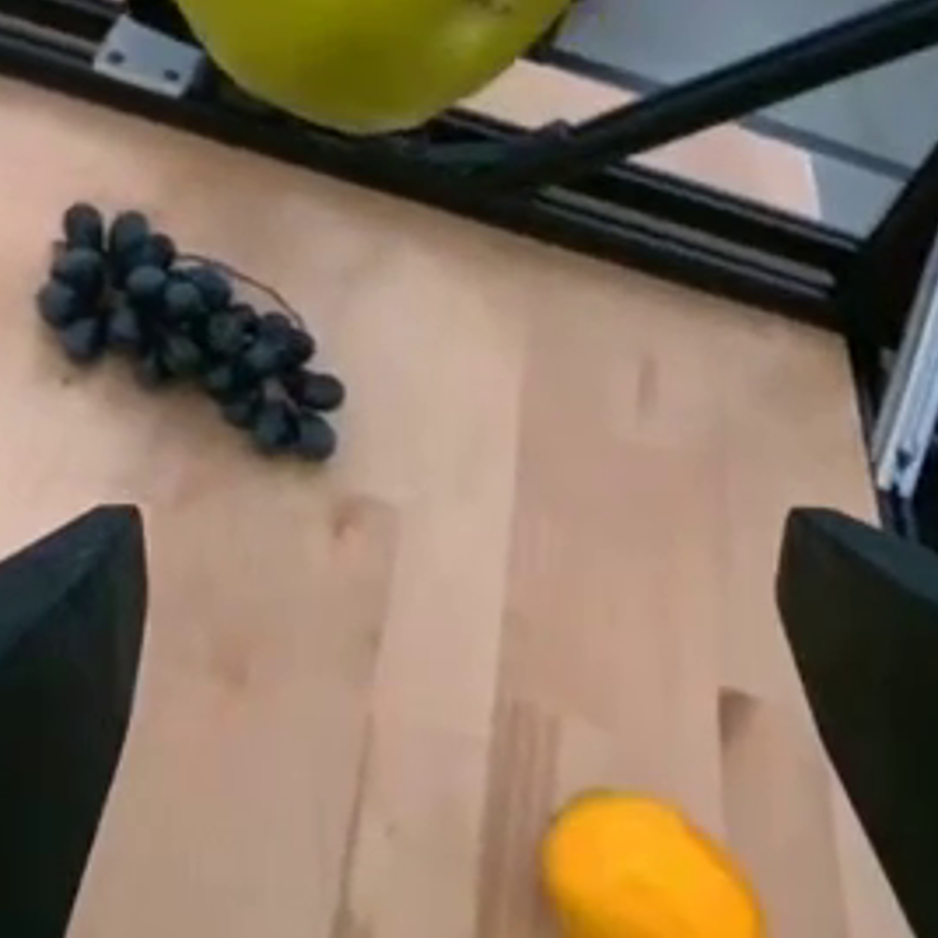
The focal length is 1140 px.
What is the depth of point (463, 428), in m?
0.52
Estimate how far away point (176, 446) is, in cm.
47.5
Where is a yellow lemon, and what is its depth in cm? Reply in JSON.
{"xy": [645, 887], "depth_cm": 35.0}
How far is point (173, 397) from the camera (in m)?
0.49
